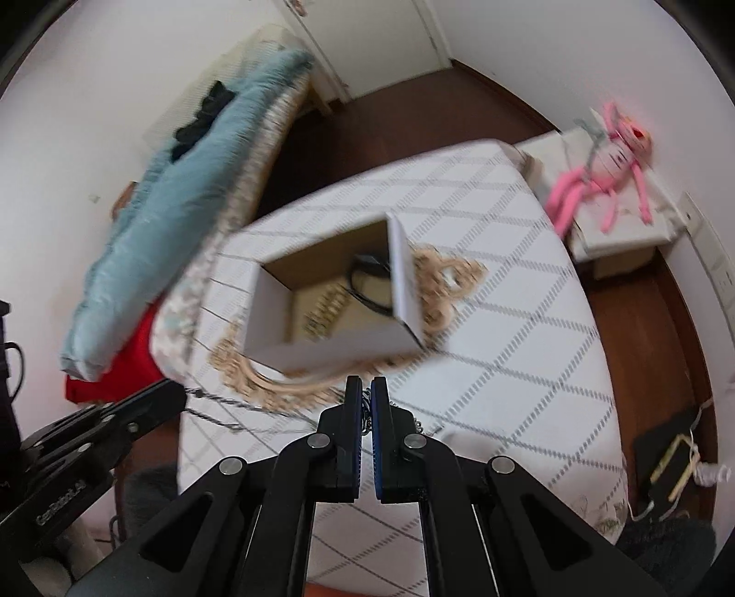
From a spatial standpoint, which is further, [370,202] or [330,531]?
[370,202]

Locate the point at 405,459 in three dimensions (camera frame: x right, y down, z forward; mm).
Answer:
(10, 36, 62)

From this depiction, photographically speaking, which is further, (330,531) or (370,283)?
(370,283)

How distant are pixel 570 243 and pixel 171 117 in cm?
266.4

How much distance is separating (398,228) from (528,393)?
0.196 metres

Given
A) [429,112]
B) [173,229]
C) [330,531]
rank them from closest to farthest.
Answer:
[330,531]
[173,229]
[429,112]

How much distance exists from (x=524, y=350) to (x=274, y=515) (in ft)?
0.799

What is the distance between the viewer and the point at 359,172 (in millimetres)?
1223

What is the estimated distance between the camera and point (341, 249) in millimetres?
311

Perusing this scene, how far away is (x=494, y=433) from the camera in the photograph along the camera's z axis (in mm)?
207

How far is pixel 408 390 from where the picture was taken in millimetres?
258

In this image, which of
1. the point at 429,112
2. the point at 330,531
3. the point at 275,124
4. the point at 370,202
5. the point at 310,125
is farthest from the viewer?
the point at 310,125

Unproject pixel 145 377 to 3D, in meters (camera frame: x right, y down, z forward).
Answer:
(-0.491, 0.145, 0.481)

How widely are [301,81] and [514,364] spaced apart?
1.789 m

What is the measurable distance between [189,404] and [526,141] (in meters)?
1.416

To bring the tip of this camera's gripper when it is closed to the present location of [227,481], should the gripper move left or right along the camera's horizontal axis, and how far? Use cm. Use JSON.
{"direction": "left", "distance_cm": 3.3}

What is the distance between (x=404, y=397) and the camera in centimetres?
25.7

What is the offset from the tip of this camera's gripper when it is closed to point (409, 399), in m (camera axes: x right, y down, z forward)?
(0.040, 0.045, 0.125)

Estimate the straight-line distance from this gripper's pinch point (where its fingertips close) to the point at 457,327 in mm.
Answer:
162

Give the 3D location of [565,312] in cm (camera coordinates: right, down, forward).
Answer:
(18.9, 0.1, 21.9)

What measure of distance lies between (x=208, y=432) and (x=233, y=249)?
352 mm

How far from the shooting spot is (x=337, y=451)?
0.213 ft

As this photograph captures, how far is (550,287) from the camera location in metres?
0.236

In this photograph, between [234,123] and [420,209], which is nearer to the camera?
[420,209]

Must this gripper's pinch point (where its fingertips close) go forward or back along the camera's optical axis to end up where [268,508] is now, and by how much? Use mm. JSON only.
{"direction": "back", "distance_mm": 84}

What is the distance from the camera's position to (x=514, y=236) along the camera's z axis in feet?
0.905

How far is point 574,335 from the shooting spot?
0.680ft
